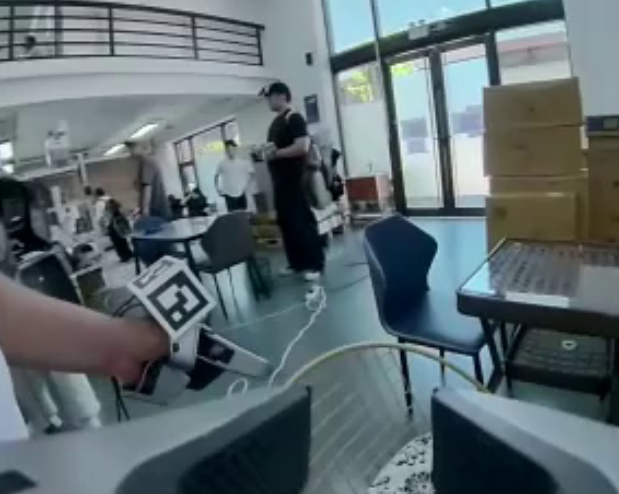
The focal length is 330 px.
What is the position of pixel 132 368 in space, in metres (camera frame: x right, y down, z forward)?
(-0.218, 0.145, 0.375)

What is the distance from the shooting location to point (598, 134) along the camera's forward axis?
83.71 inches

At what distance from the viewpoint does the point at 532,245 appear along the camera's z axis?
1.334 metres

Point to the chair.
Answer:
(423, 313)

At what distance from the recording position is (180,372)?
0.391 m

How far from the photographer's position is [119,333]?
1.242ft

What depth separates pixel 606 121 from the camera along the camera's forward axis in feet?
6.687

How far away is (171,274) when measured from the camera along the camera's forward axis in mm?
397

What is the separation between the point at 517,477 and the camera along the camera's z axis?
0.184 feet

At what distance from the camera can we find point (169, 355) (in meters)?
0.382
